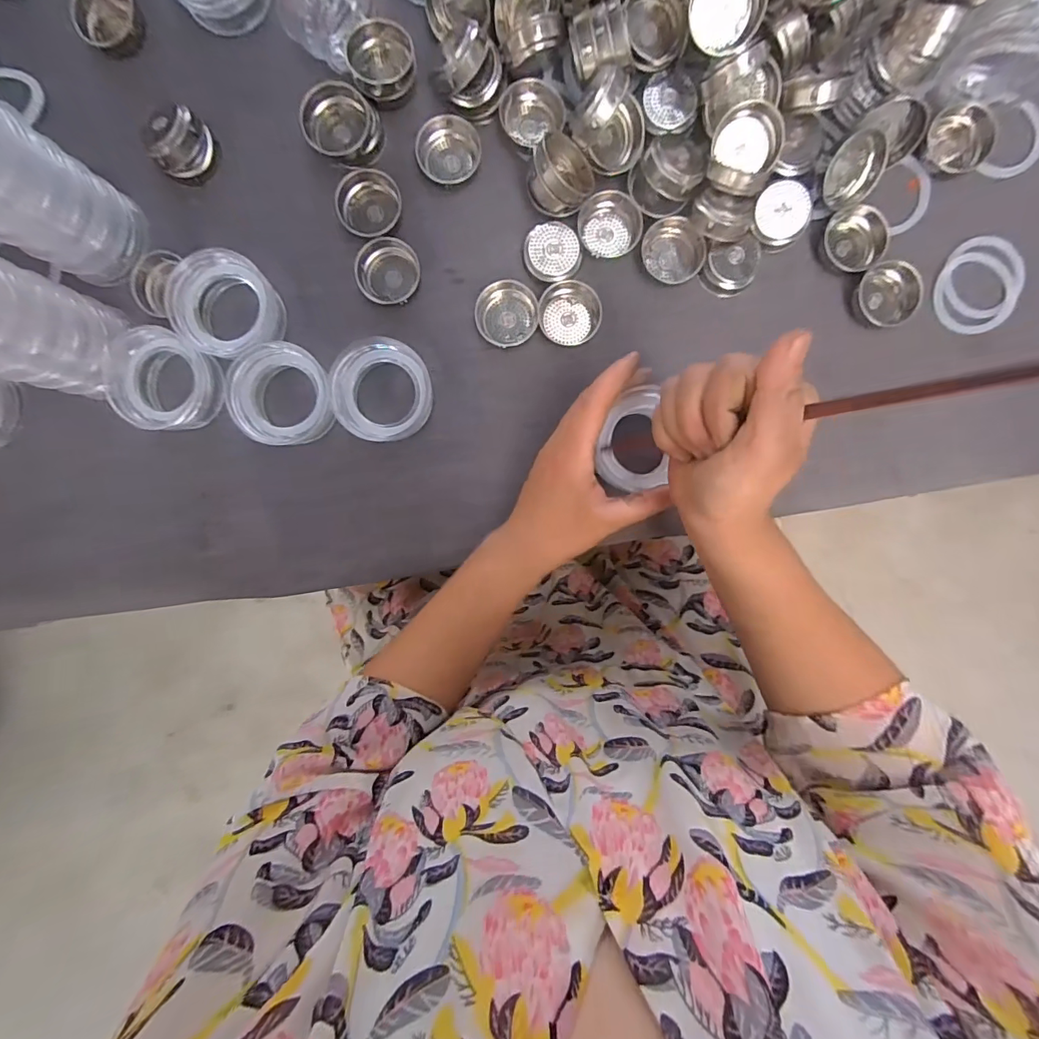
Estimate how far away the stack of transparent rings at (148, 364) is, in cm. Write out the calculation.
Edge pixels: (105, 378), (222, 378)
Real span ~ 8.3 cm
Span in pixels = 222 - 105 = 117 px
Focal length ~ 470 px
Distance from the camera = focal length * real span / span in pixels = 470 * 8.3 / 117 = 33.3 cm
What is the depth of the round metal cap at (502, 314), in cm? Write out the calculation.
Edge pixels: (506, 279), (506, 349)
Real span ~ 5.0 cm
Span in pixels = 349 - 279 = 70 px
Distance from the camera = focal length * real span / span in pixels = 470 * 5.0 / 70 = 33.6 cm
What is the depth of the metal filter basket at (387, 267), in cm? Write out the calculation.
Edge pixels: (387, 236), (387, 306)
Real span ~ 5.0 cm
Span in pixels = 306 - 236 = 70 px
Distance from the camera = focal length * real span / span in pixels = 470 * 5.0 / 70 = 33.6 cm
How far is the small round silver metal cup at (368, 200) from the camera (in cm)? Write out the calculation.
Edge pixels: (368, 168), (368, 239)
Real span ~ 5.1 cm
Span in pixels = 239 - 168 = 71 px
Distance from the camera = focal length * real span / span in pixels = 470 * 5.1 / 71 = 33.8 cm
